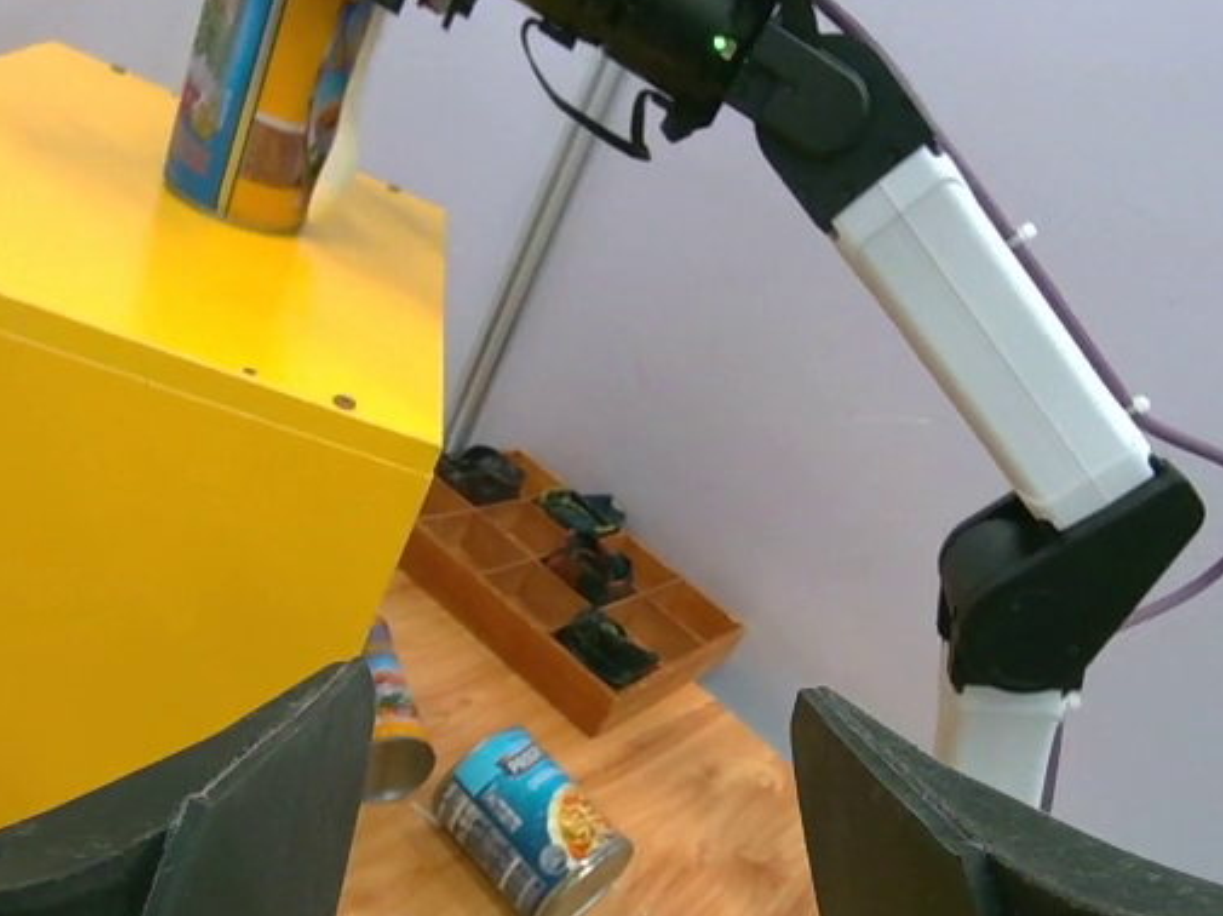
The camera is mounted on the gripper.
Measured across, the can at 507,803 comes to 83 mm.
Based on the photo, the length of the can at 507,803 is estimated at 131 mm.
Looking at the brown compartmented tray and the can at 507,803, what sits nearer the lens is the can.
